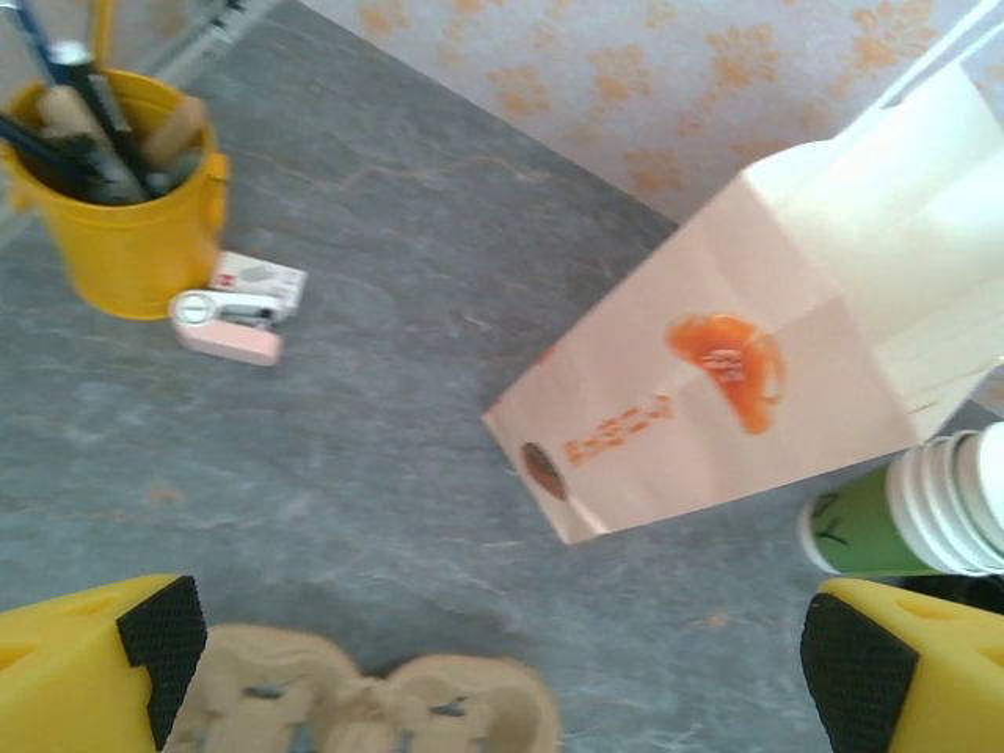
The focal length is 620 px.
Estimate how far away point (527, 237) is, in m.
0.532
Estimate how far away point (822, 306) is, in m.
0.213
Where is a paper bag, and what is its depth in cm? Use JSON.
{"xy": [813, 322], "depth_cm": 21.8}
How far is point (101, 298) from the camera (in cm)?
37.9
